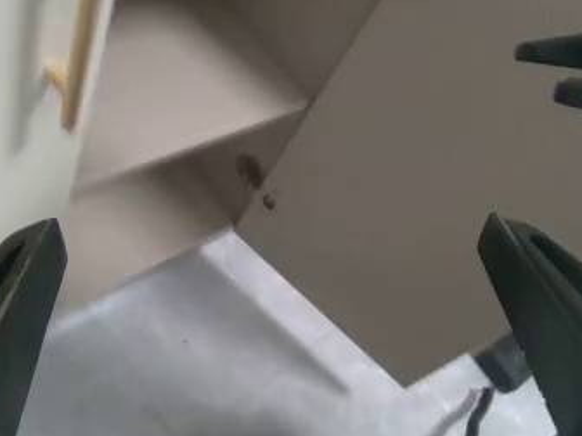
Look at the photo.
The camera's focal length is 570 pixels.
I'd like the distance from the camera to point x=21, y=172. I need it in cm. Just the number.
42.1
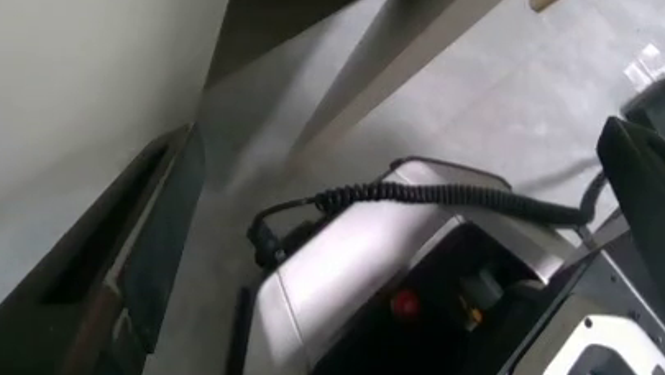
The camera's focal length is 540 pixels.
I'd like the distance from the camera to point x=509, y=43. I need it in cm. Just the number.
98.6
